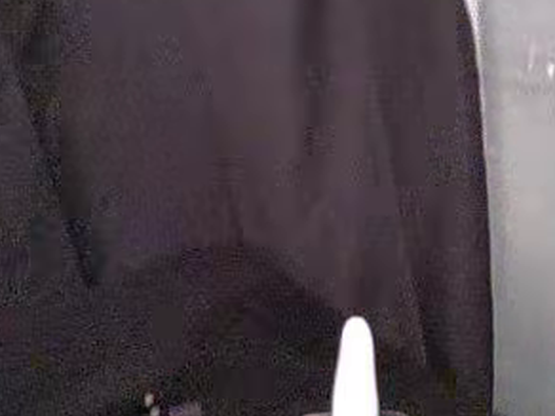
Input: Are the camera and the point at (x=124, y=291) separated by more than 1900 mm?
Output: Nope.
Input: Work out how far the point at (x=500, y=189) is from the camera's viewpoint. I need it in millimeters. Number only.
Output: 928
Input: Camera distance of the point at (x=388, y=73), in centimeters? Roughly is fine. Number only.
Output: 88
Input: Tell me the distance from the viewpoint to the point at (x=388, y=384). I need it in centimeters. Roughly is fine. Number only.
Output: 64
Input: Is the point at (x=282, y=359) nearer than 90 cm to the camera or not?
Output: Yep.
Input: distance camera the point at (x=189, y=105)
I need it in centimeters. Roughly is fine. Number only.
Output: 85
